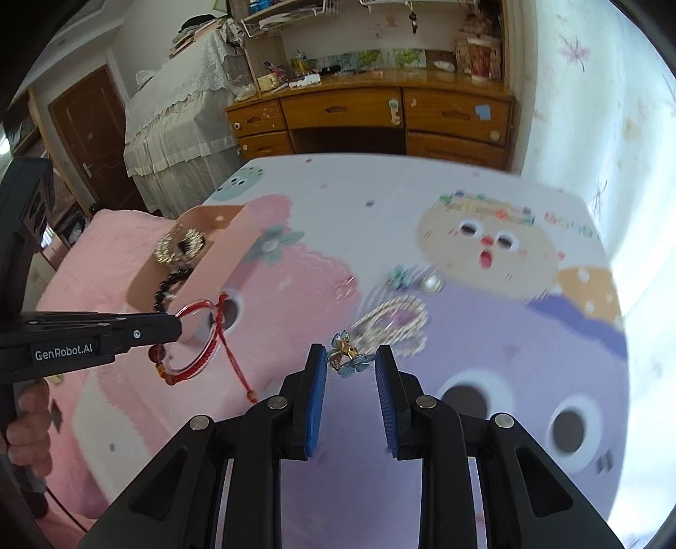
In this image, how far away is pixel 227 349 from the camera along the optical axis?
232 millimetres

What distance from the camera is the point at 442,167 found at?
0.362 meters

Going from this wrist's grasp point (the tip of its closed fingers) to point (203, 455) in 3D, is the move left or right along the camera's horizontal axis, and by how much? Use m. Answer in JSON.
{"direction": "left", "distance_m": 0.041}

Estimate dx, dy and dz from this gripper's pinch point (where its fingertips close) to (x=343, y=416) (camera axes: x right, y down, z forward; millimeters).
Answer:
(-6, 59, 52)

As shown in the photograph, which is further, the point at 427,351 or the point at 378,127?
the point at 378,127

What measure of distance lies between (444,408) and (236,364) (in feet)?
0.668

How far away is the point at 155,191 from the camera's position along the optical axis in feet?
4.948

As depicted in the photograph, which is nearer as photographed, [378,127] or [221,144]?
[378,127]

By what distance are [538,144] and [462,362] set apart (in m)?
0.443

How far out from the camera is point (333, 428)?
17.6 cm

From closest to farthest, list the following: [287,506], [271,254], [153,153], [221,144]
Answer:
[287,506], [271,254], [221,144], [153,153]

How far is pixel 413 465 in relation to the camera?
150mm

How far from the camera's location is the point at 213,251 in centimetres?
25.8

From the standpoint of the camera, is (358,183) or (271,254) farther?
(358,183)

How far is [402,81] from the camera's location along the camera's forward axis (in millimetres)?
600

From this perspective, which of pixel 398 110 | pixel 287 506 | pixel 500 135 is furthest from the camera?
pixel 398 110

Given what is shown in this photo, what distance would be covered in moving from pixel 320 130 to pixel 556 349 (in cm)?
108.9

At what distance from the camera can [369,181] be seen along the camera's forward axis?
36.0 centimetres

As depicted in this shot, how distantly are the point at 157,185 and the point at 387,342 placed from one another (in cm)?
207.3

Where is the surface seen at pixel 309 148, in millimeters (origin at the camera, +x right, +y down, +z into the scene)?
(-181, -642, 1037)

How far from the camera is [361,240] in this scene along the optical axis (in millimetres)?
287

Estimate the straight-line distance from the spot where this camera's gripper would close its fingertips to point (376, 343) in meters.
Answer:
0.084

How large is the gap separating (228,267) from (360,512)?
283mm

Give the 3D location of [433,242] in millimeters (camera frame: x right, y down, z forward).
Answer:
(91, -53, 269)

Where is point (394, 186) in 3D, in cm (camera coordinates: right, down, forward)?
(6.4, -14.8, 34.4)

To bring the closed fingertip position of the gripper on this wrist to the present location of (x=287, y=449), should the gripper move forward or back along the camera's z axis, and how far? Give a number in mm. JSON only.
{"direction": "back", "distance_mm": 63}
